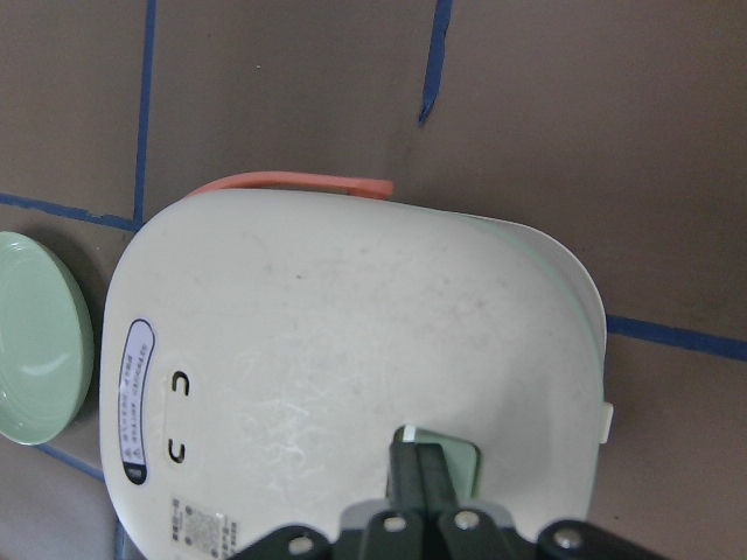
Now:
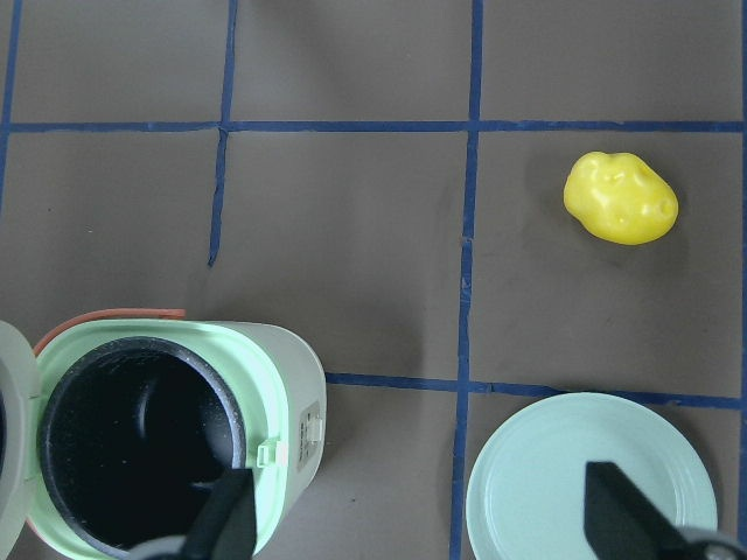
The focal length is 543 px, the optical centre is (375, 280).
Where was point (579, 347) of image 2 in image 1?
out of view
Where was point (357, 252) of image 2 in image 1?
[689, 103]
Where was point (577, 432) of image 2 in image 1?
out of view
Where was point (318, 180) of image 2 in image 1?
out of view
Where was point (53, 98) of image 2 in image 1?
out of view
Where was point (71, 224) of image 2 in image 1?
[236, 56]
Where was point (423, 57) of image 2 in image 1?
out of view
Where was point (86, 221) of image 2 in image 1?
[255, 50]
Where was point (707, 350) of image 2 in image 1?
out of view
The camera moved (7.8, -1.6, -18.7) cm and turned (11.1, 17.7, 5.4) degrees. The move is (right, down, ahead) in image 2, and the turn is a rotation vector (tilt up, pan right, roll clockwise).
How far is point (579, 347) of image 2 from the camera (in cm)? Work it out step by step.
Same point in image 1: out of view, so can't triangulate
Depth ≈ 48.2 cm
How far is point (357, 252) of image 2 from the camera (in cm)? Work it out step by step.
Same point in image 1: (689, 103)
Lens distortion: small
With the camera's turn undone = (689, 103) rotated by (-11.1, -17.7, -5.4) degrees = (475, 210)
Disparity in x = 475 − 357 = 118 px
Pixels from centre = 475 − 375 = 100 px
Depth = (focal length × move right − pixels from centre × move ahead) / disparity = (543 × 7.8 − 100 × (-18.7)) / 118 = (4235.4 − (-1870)) / 118 = 6105.4 / 118 = 51.7 cm
